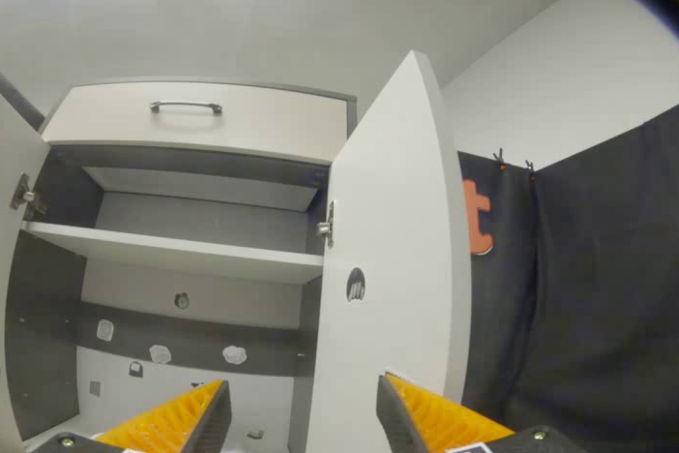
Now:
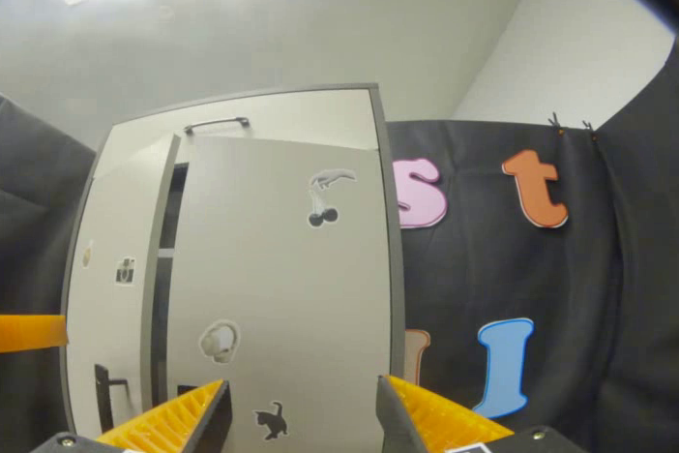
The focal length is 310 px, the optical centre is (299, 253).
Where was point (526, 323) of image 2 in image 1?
hidden
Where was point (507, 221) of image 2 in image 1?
hidden
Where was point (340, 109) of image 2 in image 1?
[316, 115]
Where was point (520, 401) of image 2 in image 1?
hidden
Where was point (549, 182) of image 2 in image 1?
[481, 212]
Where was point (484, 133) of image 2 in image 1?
hidden
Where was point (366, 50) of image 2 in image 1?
[332, 55]
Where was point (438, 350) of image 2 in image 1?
hidden
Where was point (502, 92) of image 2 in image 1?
[453, 119]
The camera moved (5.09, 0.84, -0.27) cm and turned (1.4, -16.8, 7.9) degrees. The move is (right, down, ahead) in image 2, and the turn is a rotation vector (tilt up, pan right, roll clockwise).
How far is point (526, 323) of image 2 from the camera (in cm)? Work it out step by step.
Same point in image 1: hidden, so can't triangulate
Depth: about 53.0 cm
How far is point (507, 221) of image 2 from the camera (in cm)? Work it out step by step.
Same point in image 1: hidden, so can't triangulate
Depth: about 60.4 cm
